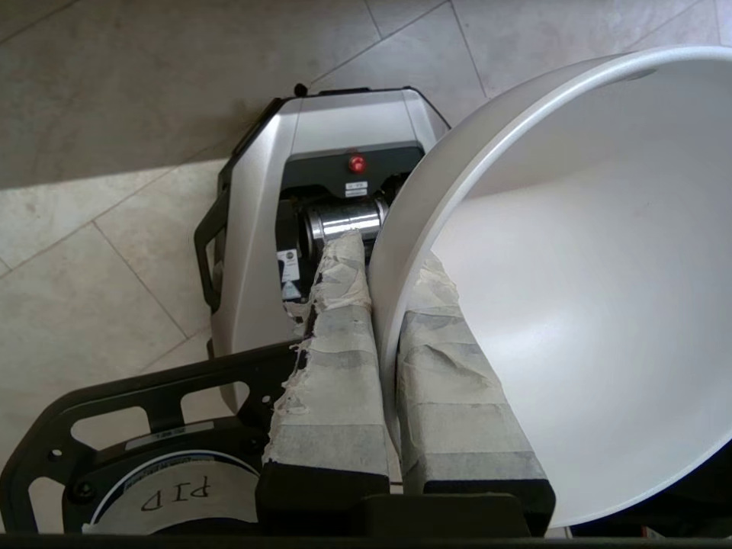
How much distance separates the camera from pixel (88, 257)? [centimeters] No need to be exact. ~100 centimeters.
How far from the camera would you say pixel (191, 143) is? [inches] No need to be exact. ~40 inches.
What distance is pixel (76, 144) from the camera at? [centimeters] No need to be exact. ~93 centimeters.
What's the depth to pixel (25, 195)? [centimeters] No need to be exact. ~92 centimeters.
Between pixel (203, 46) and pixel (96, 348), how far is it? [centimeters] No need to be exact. ~68 centimeters.
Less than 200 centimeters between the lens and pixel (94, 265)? Yes.
